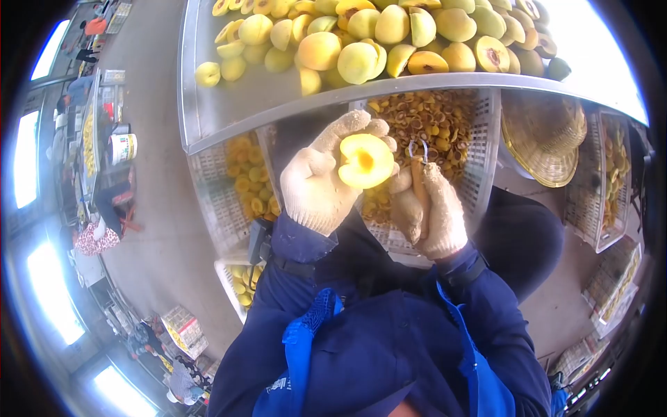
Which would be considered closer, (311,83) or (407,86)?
(407,86)

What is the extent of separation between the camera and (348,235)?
479 millimetres

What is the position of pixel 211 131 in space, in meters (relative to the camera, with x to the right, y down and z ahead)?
(-0.291, -0.177, 0.432)

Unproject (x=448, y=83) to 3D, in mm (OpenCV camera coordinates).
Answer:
(166, -175, 239)

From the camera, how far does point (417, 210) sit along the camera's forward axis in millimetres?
256

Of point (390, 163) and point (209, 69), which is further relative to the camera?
point (209, 69)

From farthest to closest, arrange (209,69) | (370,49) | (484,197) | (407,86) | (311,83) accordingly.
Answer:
(484,197) → (209,69) → (311,83) → (407,86) → (370,49)

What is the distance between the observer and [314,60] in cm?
25.6

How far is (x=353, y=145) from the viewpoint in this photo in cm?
25.0

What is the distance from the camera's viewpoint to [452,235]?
248 mm

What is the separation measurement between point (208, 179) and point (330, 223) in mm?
654

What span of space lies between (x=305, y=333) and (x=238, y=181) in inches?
26.93

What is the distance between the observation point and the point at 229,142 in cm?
81.2

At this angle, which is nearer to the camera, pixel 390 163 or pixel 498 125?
pixel 390 163

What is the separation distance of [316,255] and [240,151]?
674 millimetres

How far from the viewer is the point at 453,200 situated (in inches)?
9.60

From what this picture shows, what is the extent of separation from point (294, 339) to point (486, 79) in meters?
0.45

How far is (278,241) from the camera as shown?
10.61 inches

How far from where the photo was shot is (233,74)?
0.36 m

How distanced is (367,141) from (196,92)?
490 millimetres

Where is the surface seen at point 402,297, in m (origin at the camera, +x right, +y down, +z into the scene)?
(0.101, 0.134, 0.278)

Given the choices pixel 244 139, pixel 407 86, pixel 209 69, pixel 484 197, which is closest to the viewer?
pixel 407 86

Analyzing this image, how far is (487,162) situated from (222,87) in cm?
64.8
